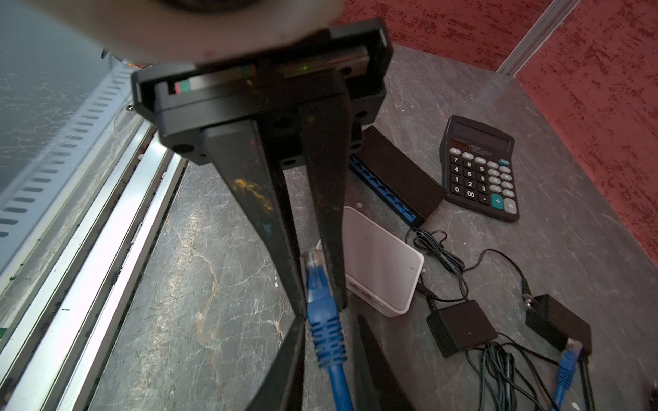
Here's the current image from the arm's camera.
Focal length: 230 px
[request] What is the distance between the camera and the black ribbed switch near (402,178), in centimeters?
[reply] about 30.3 centimeters
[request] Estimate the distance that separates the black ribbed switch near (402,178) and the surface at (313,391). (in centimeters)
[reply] about 23.5 centimeters
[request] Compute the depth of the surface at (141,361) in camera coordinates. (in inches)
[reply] about 6.9 inches
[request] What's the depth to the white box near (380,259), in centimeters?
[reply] about 24.0 centimeters
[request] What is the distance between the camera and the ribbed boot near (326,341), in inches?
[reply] about 3.5 inches
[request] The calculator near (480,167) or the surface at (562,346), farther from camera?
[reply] the calculator near (480,167)
